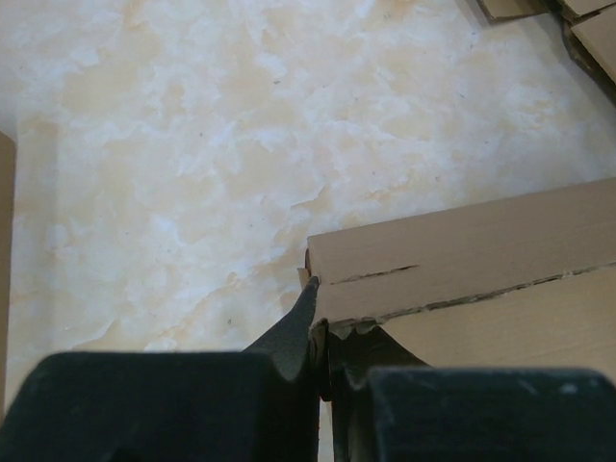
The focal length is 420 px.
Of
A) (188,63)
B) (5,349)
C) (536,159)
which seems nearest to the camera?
(5,349)

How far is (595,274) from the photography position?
9.72 inches

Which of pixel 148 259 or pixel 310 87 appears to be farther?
pixel 310 87

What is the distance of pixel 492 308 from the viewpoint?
245 mm

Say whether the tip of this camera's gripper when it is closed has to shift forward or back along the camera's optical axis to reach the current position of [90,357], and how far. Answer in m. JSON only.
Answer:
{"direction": "back", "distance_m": 0.114}

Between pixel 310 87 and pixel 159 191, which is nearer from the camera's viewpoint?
pixel 159 191

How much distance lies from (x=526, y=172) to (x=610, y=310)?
0.099 m

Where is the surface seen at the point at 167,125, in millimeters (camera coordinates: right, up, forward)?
(-93, 70, 281)

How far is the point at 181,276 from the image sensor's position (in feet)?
0.825

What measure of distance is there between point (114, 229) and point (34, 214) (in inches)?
2.01

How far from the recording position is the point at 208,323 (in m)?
0.243

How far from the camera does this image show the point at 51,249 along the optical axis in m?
0.256

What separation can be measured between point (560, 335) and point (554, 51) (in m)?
0.209

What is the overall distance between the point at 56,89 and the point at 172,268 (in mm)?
153

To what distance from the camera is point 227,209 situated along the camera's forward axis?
264 millimetres

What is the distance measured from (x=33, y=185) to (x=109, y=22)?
13.1cm

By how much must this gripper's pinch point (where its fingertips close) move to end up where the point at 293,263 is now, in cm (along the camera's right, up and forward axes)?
(-1.6, 0.0, 10.4)

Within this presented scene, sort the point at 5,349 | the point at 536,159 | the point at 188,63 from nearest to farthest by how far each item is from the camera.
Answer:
the point at 5,349, the point at 536,159, the point at 188,63

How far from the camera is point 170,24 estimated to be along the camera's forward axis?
1.001 feet

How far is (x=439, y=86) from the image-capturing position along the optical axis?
0.953 feet

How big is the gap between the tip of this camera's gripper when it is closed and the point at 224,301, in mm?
115

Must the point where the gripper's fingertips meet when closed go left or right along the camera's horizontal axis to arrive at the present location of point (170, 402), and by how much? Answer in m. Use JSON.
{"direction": "left", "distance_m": 0.018}

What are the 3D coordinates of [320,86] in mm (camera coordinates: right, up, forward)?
(9, 101, 290)

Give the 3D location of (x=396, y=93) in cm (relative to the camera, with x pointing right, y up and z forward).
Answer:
(6.2, 9.6, 28.8)

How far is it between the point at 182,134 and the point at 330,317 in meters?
0.216

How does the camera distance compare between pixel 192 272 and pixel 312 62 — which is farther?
pixel 312 62

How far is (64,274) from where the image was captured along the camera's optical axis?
25.2 centimetres
